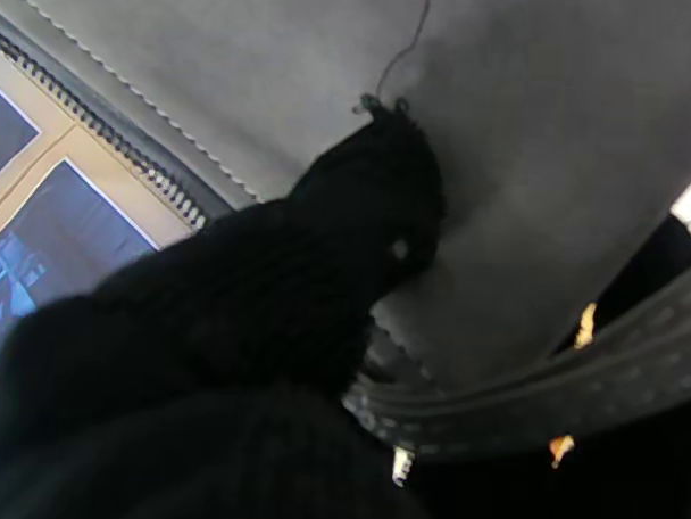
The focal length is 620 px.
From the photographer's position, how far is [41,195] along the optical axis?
2.462ft

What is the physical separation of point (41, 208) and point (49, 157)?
7.1 cm

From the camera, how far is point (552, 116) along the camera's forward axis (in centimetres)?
11.5

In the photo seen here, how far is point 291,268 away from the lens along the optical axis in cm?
7.9

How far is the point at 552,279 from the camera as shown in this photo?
0.12 m

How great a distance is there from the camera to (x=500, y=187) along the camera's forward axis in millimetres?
120

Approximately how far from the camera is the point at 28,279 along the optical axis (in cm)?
70.2

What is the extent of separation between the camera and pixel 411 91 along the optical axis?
12.5 centimetres

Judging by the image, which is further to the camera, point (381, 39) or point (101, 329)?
point (381, 39)

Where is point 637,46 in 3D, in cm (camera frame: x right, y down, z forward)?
(5.4, -3.9, 10.8)

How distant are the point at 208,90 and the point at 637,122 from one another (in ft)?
0.30

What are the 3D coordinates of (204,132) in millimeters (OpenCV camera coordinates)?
(-31, -29, 144)

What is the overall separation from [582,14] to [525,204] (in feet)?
0.12

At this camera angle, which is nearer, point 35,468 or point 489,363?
point 35,468

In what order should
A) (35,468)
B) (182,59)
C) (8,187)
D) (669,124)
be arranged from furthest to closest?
(8,187) → (182,59) → (669,124) → (35,468)

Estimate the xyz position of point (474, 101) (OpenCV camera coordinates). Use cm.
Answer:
(2.6, -3.1, 12.0)

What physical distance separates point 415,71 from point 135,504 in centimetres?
9.6

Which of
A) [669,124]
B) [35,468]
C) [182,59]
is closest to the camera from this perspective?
[35,468]

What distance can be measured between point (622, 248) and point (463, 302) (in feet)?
0.11

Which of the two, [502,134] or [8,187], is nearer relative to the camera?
[502,134]

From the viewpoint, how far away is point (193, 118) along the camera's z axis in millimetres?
145

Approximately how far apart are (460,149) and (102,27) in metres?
0.09

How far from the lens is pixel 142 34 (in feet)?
0.48
